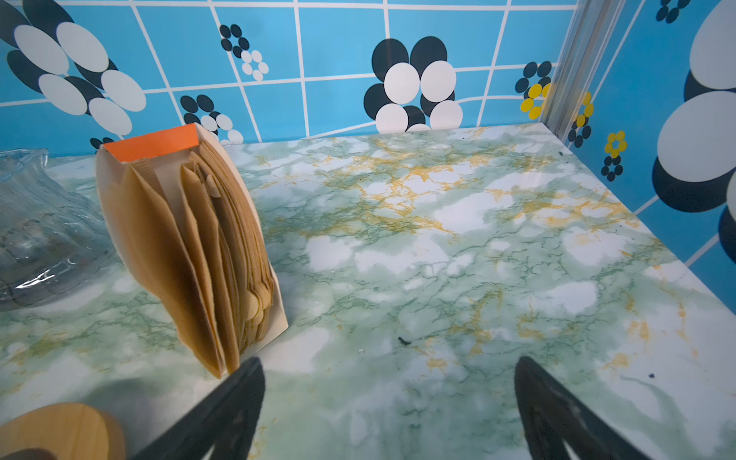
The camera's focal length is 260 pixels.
Is the distance from the camera to the filters seen at (191,255) greater than the distance to the spot at pixel (590,160)? Return JSON. Answer: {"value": false}
Estimate the distance from the camera to the spot at pixel (367,21). Measure in millimeters. Return JSON. Answer: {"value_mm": 350}
If I'm looking through this camera, how far away is the spot at pixel (362,423)? Measure in millimeters. Return JSON. Answer: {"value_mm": 153}
Depth reading at the spot at pixel (166,204)? Measure in millimeters. Return JSON. Answer: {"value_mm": 150}
Which object lies further away from the lens, the spot at pixel (659,28) or the spot at pixel (267,333)? Return JSON. Answer: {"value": "spot at pixel (659,28)"}
what depth is the spot at pixel (619,413) at
Measure in millimeters. Return JSON. Answer: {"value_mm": 151}
Distance of the spot at pixel (267,333) relative to the filters seen at (191,255)? Measure in millimeters. Return JSON. Answer: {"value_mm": 72}
